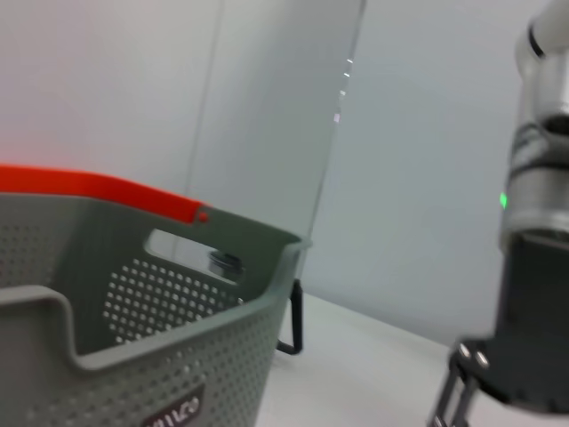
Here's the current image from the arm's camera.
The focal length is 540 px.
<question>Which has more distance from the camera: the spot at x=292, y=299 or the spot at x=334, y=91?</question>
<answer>the spot at x=334, y=91</answer>
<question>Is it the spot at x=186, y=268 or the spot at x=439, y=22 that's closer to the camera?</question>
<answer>the spot at x=186, y=268</answer>
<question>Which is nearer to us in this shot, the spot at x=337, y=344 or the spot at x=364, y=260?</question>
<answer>the spot at x=337, y=344</answer>
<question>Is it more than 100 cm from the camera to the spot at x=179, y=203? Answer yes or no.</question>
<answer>no</answer>
